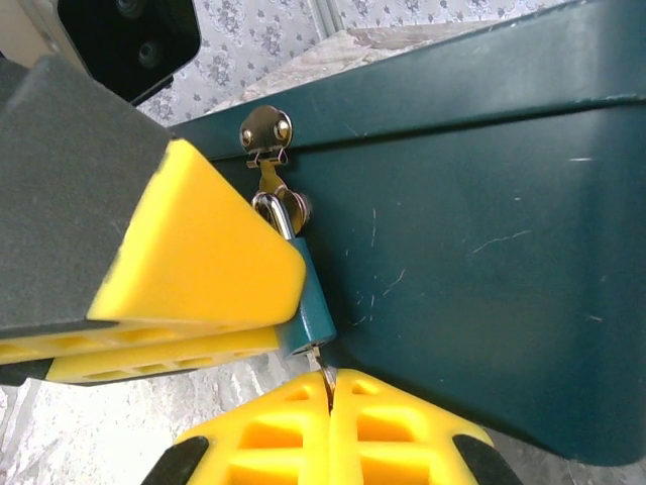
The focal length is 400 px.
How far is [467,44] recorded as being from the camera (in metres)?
0.07

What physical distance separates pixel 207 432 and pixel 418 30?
0.61m

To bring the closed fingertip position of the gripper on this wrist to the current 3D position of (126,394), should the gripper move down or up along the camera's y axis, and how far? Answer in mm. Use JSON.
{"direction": "down", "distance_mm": 57}

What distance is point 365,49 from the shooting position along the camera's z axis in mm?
578

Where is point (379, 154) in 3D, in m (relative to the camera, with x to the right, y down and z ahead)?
(0.012, -0.020, 0.089)

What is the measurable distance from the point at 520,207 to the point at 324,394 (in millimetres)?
52

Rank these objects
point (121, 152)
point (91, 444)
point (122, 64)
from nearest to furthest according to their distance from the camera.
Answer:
point (121, 152) → point (122, 64) → point (91, 444)

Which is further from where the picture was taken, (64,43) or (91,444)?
(91,444)

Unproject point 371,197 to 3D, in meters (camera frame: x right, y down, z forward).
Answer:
(0.011, -0.011, 0.094)

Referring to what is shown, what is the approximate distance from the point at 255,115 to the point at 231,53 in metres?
0.65

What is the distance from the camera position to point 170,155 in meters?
0.07

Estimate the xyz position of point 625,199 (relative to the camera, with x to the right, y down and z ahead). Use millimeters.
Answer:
(49, -7, 64)

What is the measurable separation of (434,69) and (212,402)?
0.654ft

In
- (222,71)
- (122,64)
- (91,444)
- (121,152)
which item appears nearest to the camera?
(121,152)

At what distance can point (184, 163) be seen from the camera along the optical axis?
0.214 ft

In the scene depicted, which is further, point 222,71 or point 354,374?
point 222,71

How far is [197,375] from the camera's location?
229 mm

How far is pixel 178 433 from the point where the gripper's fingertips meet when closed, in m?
0.15

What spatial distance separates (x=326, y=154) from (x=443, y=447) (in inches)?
2.65

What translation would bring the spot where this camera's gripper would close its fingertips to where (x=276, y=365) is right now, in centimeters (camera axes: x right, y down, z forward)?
(-2.8, 3.2, 12.2)

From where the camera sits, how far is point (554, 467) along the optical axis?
138 mm

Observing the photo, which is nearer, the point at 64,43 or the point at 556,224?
the point at 556,224

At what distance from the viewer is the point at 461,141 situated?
76 mm

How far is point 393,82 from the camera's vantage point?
0.267 feet

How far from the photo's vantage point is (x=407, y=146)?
0.274 ft

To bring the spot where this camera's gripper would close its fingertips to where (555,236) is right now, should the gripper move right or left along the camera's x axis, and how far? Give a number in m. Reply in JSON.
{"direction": "right", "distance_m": 0.040}
